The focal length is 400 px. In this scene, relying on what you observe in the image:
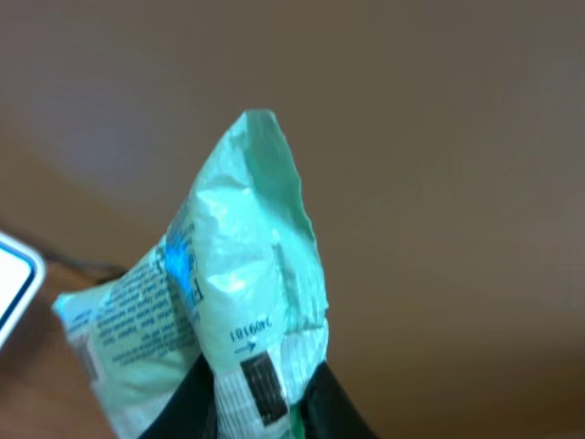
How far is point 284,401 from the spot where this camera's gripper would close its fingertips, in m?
0.025

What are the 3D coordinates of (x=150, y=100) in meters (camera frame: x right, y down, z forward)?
(-0.119, -0.099, 0.321)

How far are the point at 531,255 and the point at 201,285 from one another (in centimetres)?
41.4

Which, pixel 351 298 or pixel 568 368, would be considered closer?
pixel 351 298

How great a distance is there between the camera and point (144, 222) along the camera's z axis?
0.412 metres

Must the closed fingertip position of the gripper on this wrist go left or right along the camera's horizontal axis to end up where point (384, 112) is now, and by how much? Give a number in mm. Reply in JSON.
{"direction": "right", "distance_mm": 78}

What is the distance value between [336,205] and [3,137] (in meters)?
0.323

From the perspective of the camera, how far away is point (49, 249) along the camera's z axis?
0.444m

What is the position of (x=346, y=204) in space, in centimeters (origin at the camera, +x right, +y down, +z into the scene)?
(5.0, -1.4, 37.3)

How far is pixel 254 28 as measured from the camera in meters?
0.280

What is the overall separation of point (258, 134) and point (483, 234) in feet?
1.178

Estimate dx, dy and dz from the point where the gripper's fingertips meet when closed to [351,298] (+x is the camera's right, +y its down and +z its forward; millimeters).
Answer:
(73, 54, 360)

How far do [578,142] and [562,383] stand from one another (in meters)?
0.382

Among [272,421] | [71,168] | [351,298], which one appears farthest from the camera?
[351,298]

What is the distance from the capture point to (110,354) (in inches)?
3.85

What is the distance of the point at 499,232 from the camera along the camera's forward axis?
15.19 inches

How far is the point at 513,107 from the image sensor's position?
30.6 cm

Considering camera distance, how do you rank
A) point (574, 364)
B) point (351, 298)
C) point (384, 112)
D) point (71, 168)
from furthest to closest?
1. point (574, 364)
2. point (351, 298)
3. point (71, 168)
4. point (384, 112)

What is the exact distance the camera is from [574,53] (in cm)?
27.9

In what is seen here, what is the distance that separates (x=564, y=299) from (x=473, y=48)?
310 mm

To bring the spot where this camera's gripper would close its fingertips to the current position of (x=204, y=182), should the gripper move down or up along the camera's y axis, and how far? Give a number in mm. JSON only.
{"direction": "up", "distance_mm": 42}

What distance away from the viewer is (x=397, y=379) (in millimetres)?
553

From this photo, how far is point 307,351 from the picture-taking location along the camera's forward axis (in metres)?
0.076

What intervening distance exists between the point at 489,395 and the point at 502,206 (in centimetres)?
34.0

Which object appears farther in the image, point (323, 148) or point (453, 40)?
point (323, 148)

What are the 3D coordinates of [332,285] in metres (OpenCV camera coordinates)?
(0.043, 0.073, 0.443)
